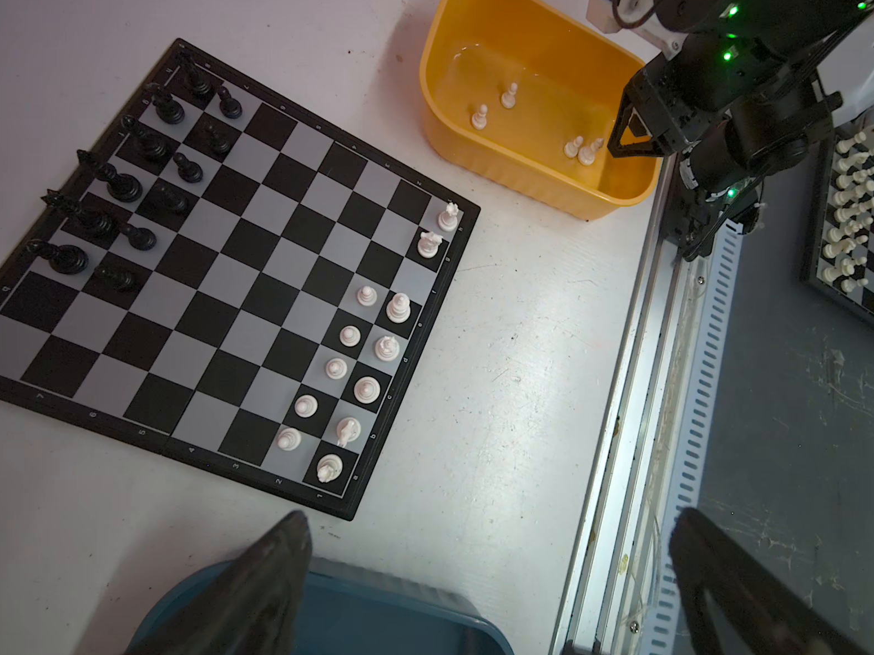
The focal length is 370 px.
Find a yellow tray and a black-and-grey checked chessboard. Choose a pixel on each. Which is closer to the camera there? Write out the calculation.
Yellow tray: at (499, 41), depth ≈ 40.1 cm
Black-and-grey checked chessboard: at (181, 364), depth ≈ 27.6 cm
Comparison: 27.6 < 40.1
Answer: black-and-grey checked chessboard
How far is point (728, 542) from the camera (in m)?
0.08
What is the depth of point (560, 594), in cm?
34.8
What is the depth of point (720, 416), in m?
0.43
